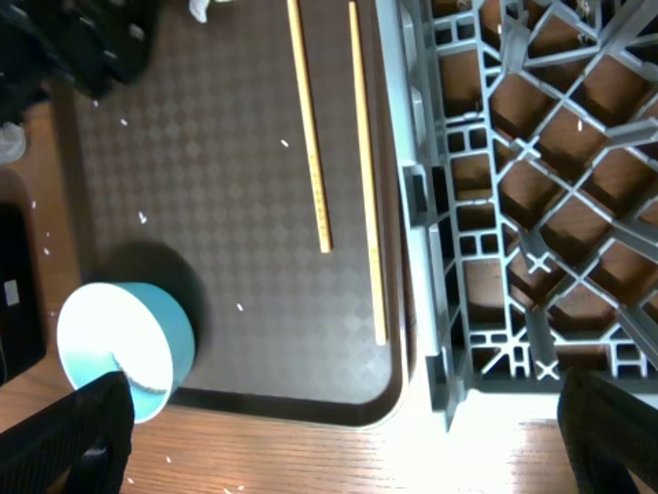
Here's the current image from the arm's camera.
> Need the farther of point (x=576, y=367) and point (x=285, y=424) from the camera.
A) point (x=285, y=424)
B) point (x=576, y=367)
A) point (x=285, y=424)
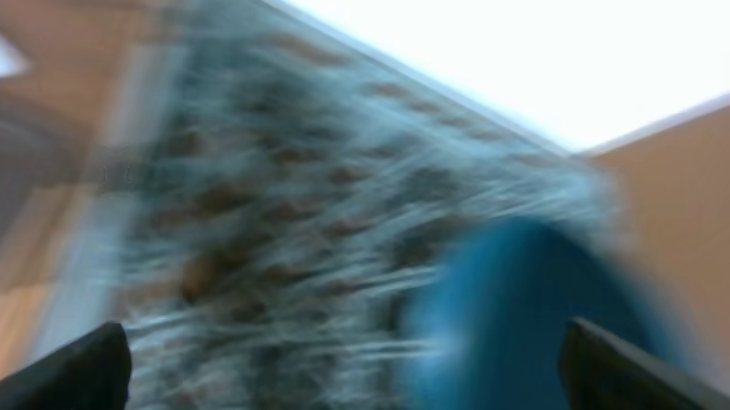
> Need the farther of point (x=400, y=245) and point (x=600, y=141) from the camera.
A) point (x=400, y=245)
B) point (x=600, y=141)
B) point (x=600, y=141)
